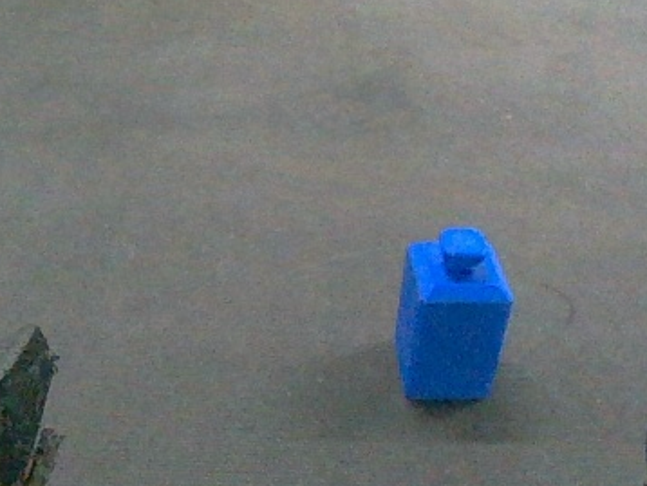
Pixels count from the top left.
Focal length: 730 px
Question: depth from camera for pixel x=273, y=18
Round it.
Answer: Depth: 91 cm.

Question: I need the depth offset of pixel x=11, y=2 relative to pixel x=250, y=427, please. Round it.
Answer: Estimated 55 cm.

Question: Give me the direct distance from pixel x=250, y=427 to pixel x=69, y=479. Round it.
Answer: Roughly 9 cm.

Question: Depth of pixel x=328, y=29 from the viewer? Round it.
Answer: Somewhere near 88 cm.

